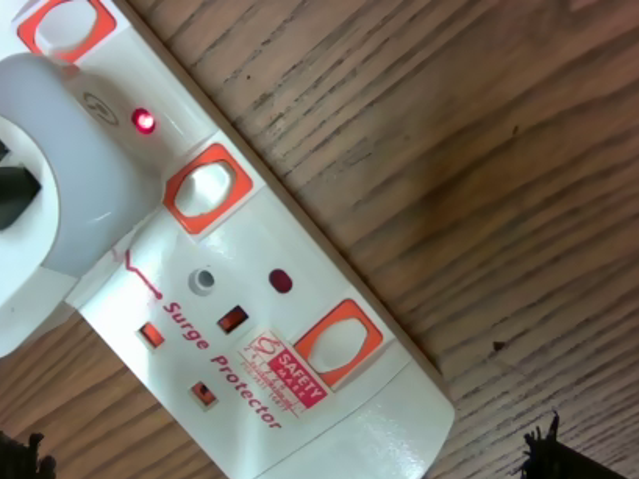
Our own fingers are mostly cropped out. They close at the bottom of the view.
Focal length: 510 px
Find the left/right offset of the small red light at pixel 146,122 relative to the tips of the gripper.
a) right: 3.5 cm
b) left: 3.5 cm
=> b) left: 3.5 cm
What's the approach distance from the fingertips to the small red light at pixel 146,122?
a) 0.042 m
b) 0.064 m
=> b) 0.064 m
